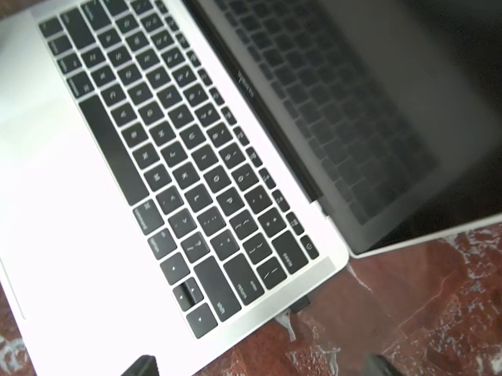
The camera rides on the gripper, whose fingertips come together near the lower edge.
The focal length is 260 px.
How much distance separates the camera from the slim silver laptop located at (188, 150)? Approximately 0.198 m.
Across and up/down, how far is the slim silver laptop from where the TCP is pointing? Left: 0.057 m, then up: 0.046 m.
